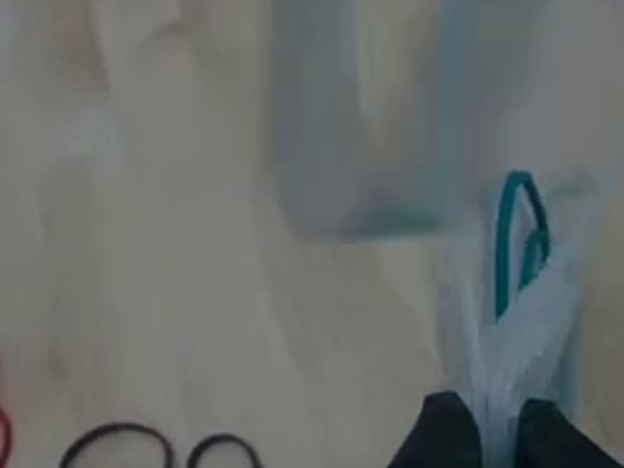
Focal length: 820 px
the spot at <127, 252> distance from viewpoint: 34.5cm
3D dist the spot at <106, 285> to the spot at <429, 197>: 13.5cm
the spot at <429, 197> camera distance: 30.8cm
